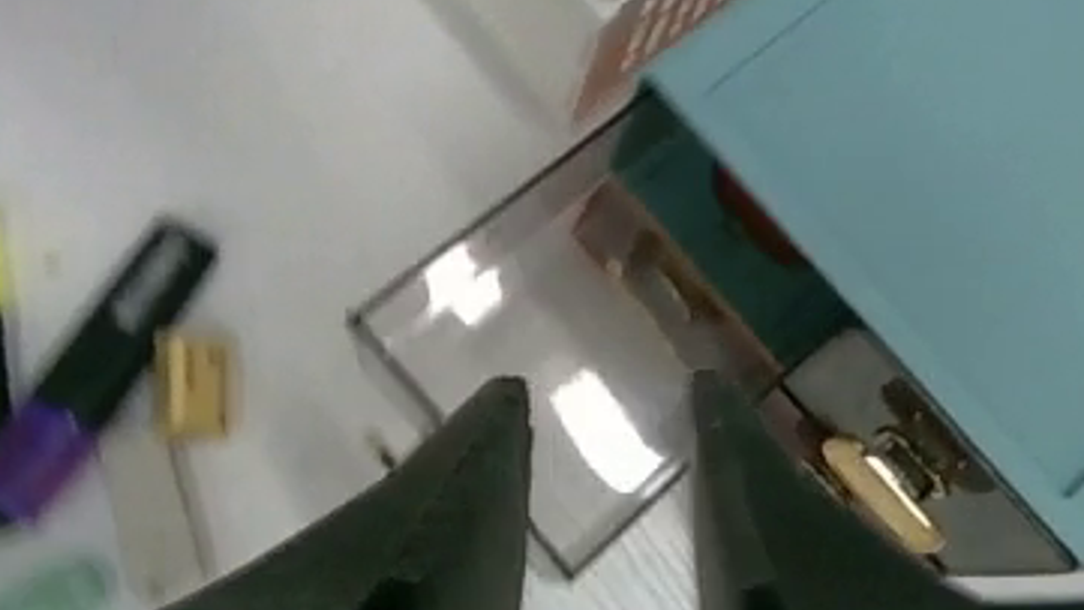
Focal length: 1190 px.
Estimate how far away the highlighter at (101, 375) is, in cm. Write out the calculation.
Physical size: about 2.5 cm
Opposite edges: (61, 346), (127, 393)
Apparent size = sqrt((127 - 61)^2 + (393 - 346)^2) = 81 px
Depth = focal length * physical size / apparent size = 1190 * 2.5 / 81 = 36.7 cm
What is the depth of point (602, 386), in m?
0.419
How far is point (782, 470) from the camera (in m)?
0.109
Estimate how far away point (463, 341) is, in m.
0.414
